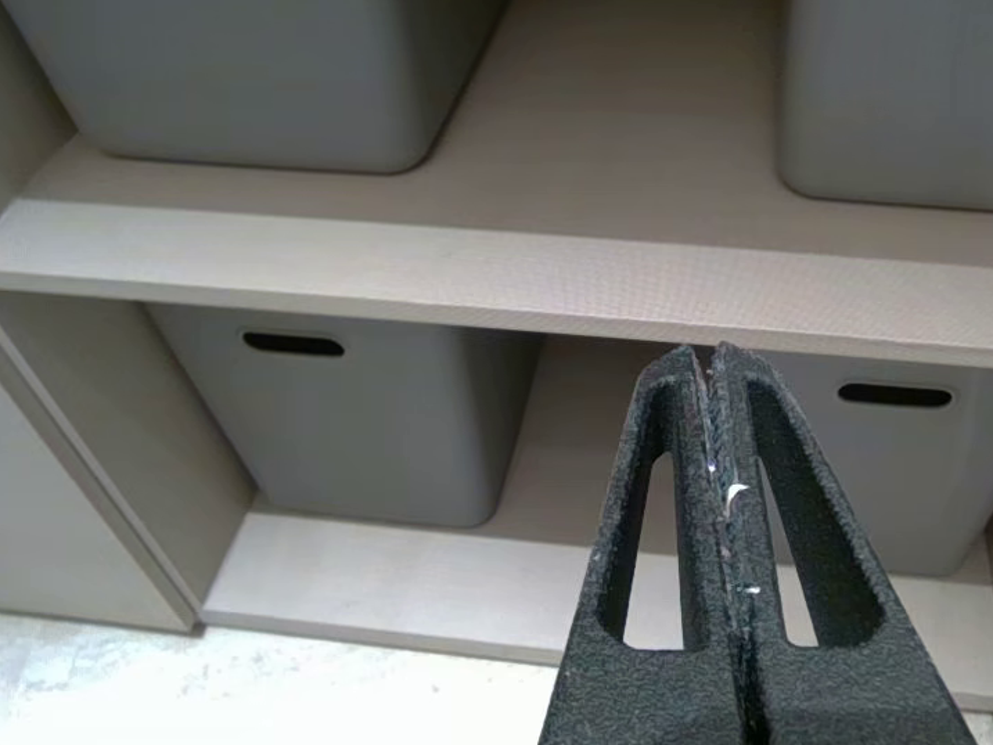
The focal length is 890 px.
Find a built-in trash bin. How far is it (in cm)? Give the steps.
Location: (256, 36)
Edges: (25, 37), (488, 37)
Size in the image = 488 - 25 = 463 px
True size ~ 28.0 cm
Distance = focal length * true size / size in the image = 890 * 28.0 / 463 = 53.8 cm
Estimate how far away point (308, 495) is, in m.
0.844
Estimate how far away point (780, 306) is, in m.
0.486
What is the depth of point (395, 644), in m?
0.827
